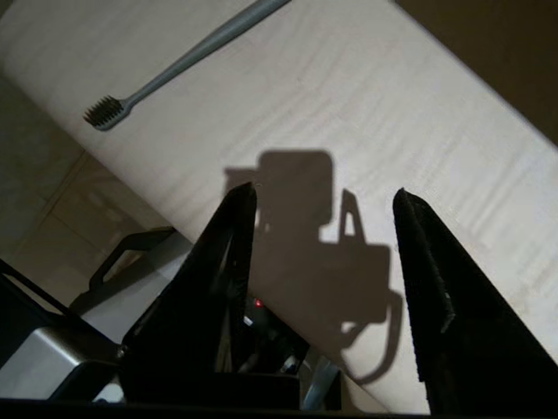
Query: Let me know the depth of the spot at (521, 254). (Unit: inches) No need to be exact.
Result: About 9 inches from the camera.
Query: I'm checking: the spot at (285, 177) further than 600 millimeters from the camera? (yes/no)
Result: No
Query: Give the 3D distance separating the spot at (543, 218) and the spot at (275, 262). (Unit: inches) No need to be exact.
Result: 7 inches
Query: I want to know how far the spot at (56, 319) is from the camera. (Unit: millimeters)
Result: 360 millimeters from the camera.
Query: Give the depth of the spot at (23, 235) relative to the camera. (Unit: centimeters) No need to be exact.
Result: Looks like 110 centimeters.
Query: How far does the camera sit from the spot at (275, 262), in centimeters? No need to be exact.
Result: Roughly 24 centimeters.
